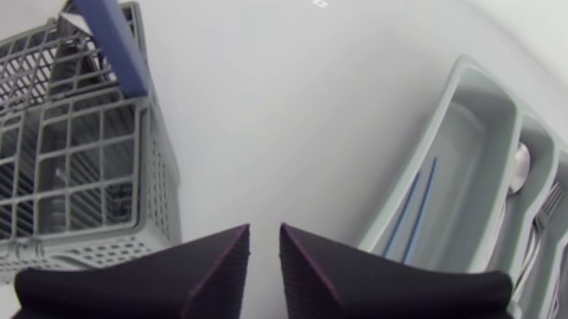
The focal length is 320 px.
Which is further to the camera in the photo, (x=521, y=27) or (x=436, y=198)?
(x=521, y=27)

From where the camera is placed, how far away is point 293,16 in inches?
13.98

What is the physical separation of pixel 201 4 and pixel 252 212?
0.265 meters

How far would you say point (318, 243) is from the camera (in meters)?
0.084

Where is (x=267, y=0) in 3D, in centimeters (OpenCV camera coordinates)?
(-1.9, -20.0, 36.5)

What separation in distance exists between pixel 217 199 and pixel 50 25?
7.08 inches

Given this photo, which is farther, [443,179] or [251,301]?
[443,179]

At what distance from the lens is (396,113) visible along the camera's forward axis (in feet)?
1.004

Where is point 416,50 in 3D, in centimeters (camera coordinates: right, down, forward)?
(17.0, -13.6, 36.0)

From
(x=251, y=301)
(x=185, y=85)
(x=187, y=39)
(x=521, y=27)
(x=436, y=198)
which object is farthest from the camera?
(x=521, y=27)

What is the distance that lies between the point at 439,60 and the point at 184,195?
1.116ft

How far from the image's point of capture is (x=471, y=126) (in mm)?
311

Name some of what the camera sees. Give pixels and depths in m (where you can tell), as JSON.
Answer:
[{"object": "basket", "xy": [24, 179]}, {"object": "spoon", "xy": [519, 170], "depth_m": 0.270}, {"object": "organizer", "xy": [490, 135], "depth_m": 0.291}, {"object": "fork", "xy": [549, 212]}]

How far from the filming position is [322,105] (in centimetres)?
29.7

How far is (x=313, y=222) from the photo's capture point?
24.5cm

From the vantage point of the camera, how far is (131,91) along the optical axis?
0.473ft

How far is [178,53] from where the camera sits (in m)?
0.305

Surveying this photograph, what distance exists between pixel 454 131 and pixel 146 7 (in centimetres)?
39.0
